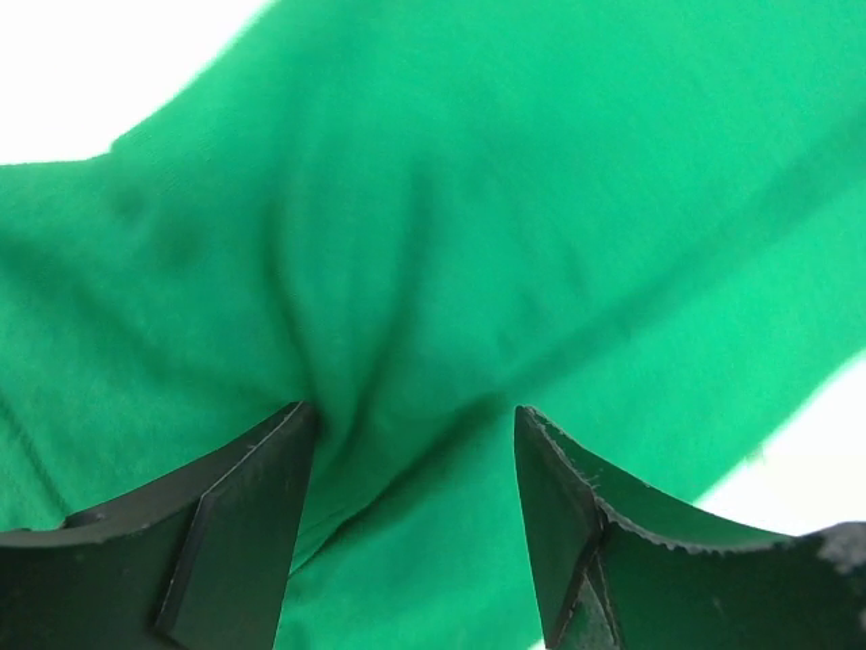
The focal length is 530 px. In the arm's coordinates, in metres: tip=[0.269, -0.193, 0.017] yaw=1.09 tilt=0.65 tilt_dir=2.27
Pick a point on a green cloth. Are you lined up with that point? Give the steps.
Green cloth: at (420, 217)
Going straight down, the gripper lands at: (408, 409)
Gap right in the picture ≈ 0.003 m
Gap up in the picture ≈ 0.055 m
Picture right, in the arm's axes = (cos(yaw), sin(yaw)) = (cos(1.09), sin(1.09)) = (0.462, 0.887)
Picture up, in the arm's axes = (-sin(yaw), cos(yaw)) = (-0.887, 0.462)
Move = gap right × picture right + gap up × picture up = 0.003 × (0.462, 0.887) + 0.055 × (-0.887, 0.462) = (-0.047, 0.028) m
New position = tip + move = (0.269, -0.193) + (-0.047, 0.028) = (0.222, -0.165) m
Length of the move = √((-0.047)² + 0.028²) = 0.055 m
Lined up (within 0.02 m)? 0.055 ≥ 0.02, so no
